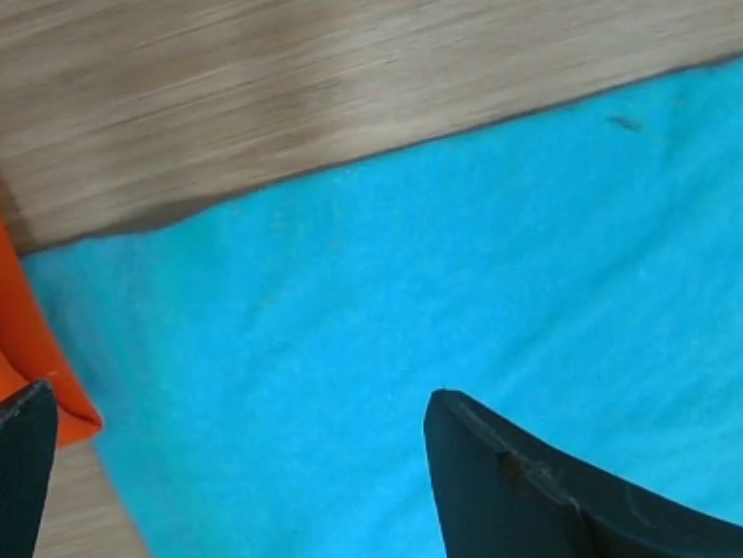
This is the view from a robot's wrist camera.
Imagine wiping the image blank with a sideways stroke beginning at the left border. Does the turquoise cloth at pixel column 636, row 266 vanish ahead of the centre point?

no

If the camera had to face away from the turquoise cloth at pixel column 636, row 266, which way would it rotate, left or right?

left

